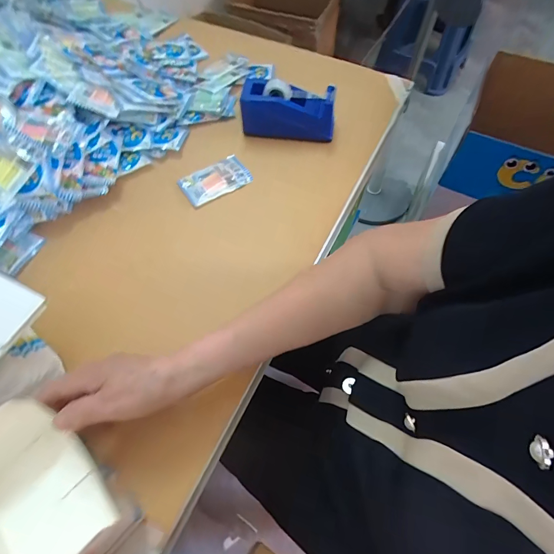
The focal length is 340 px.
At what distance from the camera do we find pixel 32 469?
353mm

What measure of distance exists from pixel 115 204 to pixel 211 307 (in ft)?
0.703

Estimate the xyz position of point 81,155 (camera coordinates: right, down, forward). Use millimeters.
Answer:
(-279, -173, 488)

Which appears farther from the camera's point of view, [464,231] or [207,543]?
[207,543]

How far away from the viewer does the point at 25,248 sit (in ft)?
1.557

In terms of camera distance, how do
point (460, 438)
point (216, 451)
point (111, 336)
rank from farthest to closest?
point (111, 336) > point (216, 451) > point (460, 438)

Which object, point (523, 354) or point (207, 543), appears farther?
point (207, 543)

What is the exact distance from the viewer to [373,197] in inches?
50.26

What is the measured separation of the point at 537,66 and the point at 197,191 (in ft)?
1.854

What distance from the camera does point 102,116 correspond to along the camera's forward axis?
0.518m

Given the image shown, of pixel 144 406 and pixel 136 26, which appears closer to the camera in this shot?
pixel 144 406

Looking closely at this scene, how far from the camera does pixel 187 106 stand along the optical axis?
0.592 metres

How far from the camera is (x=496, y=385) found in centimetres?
22.1

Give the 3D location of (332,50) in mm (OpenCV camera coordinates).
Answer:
(239, -980, 1485)

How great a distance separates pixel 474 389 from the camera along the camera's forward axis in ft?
0.759

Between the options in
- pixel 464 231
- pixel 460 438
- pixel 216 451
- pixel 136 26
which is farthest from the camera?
pixel 136 26

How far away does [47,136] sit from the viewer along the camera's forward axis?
1.530ft

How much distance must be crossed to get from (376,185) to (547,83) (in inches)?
29.27

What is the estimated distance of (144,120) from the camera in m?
0.558

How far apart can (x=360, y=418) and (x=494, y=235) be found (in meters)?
0.223

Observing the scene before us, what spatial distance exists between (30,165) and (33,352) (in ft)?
0.811

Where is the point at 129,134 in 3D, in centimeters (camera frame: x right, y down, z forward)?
(-23.9, -23.0, 55.4)

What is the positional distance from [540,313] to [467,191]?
0.430 metres
